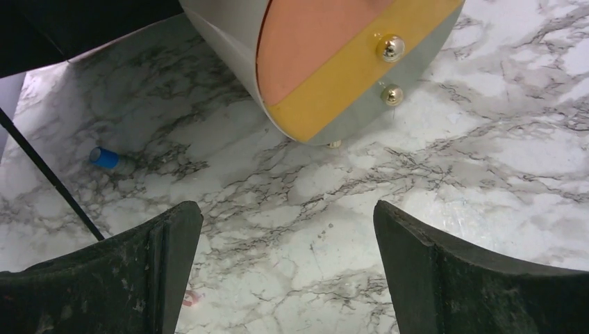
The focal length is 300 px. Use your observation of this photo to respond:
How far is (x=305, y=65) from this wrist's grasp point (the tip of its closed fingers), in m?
0.118

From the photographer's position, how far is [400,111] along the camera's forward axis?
14.91 inches

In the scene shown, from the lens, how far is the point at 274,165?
41.9 cm

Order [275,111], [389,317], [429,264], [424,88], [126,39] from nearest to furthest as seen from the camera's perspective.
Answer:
[429,264], [275,111], [389,317], [424,88], [126,39]

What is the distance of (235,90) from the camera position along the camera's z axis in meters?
0.482

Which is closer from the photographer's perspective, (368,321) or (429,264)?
(429,264)

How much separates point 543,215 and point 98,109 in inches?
28.42

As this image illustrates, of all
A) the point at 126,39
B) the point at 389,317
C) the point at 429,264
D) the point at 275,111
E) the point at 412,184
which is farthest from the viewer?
the point at 126,39

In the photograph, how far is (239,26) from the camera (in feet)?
0.674

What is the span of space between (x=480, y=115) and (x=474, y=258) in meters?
0.328

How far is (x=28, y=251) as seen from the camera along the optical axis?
544 mm

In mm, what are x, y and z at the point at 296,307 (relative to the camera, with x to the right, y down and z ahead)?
(1, 164, 355)

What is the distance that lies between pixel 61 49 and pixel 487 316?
838 mm

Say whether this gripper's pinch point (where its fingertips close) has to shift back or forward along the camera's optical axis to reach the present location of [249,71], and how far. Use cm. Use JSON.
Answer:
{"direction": "forward", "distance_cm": 7.4}

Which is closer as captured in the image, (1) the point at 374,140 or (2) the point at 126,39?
(1) the point at 374,140

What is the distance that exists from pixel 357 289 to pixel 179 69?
1.530 ft

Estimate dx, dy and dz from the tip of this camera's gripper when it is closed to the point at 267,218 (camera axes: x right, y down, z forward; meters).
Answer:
(-0.034, 0.046, 0.252)

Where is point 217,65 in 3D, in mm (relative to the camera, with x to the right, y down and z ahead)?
(-134, -176, 511)

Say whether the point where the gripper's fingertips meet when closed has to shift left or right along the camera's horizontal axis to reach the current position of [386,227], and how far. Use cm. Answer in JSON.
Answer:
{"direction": "right", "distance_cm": 4.3}

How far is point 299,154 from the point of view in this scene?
16.15 inches

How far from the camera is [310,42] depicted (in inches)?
8.13

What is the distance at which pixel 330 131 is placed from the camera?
0.320 meters

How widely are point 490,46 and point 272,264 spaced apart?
1.241 ft

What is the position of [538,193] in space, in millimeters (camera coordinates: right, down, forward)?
(248, 25, 304)

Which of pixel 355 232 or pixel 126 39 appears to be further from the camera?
pixel 126 39

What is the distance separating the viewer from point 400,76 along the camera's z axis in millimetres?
324

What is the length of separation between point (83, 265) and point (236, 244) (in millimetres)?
344
